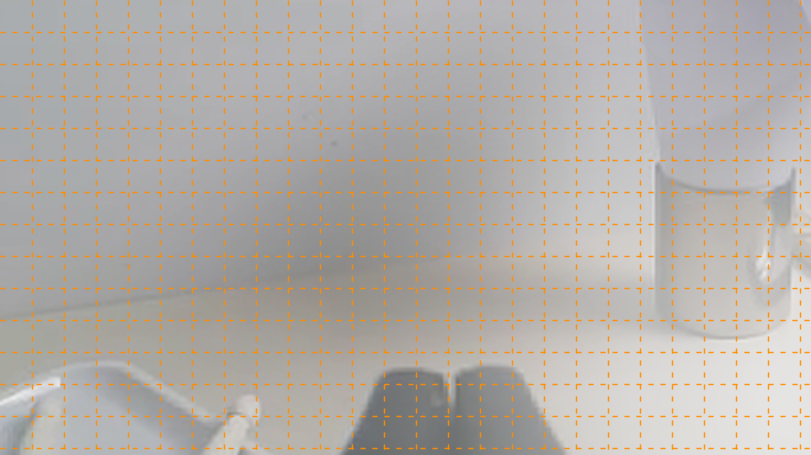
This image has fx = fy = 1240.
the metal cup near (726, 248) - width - 6.7 centimeters.
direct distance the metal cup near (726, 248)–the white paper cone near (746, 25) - 12.3 centimeters.
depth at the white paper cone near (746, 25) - 54.0 centimeters.
